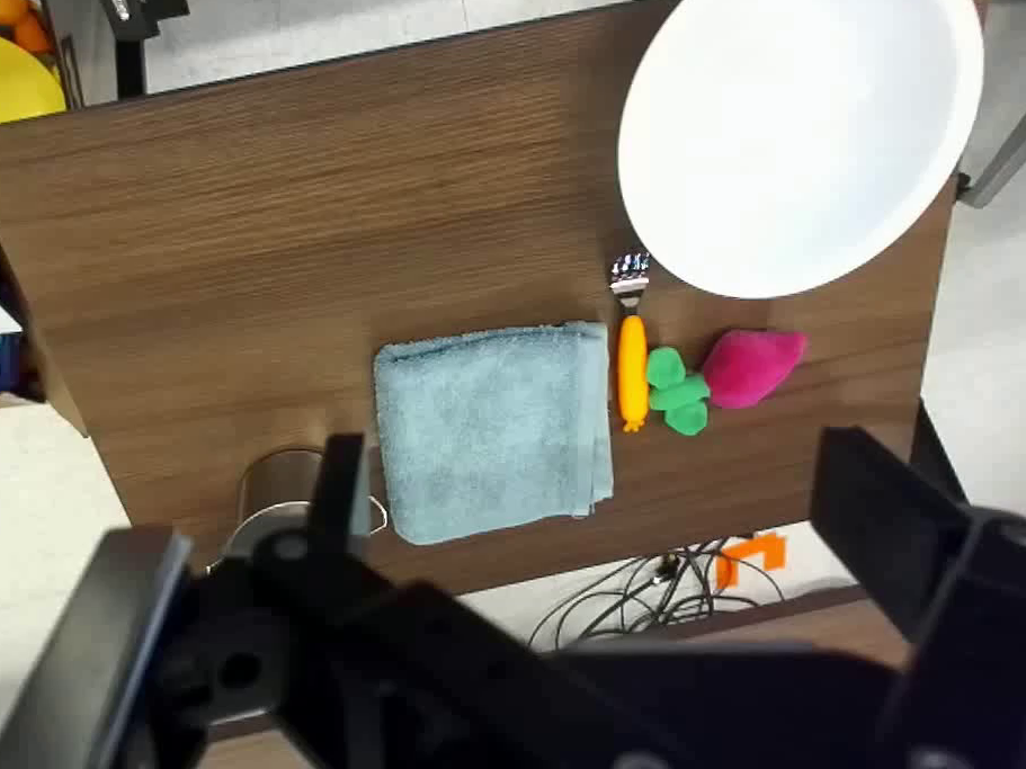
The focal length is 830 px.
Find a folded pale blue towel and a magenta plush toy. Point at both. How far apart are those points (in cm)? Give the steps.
Folded pale blue towel: at (491, 431), depth: about 60.8 cm
Magenta plush toy: at (755, 366), depth: about 57.7 cm
Gap across the image: about 18.9 cm
Depth gap = 60.8 - 57.7 = 3.1 cm
Distance = sqrt(gap across the image^2 + depth gap^2) = sqrt(18.9^2 + 3.1^2) = 19.2 cm
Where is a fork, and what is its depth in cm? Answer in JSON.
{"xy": [632, 368], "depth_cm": 60.0}
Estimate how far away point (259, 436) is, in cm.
60.2
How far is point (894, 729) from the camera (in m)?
0.076
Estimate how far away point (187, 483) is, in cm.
61.6
